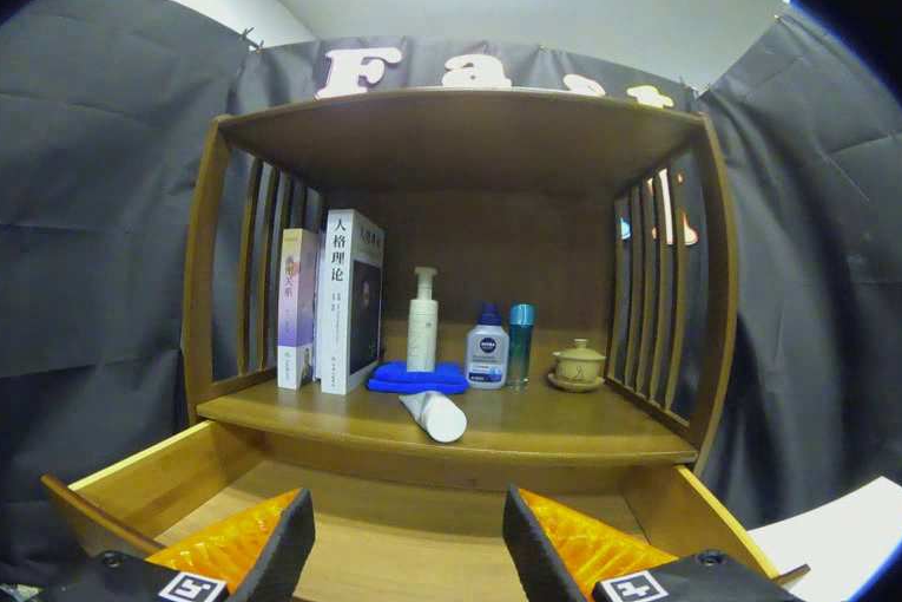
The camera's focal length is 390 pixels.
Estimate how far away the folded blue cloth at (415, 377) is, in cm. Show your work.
Physical size ≈ 12.8 cm
Edge pixels: (369, 377), (463, 377)
Size in pixels = 463 − 369 = 94 px
Distance = focal length × physical size / size in pixels = 390 × 12.8 / 94 = 53.1 cm
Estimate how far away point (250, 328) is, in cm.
52.1
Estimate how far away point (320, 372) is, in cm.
54.0
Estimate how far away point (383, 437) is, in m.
0.347
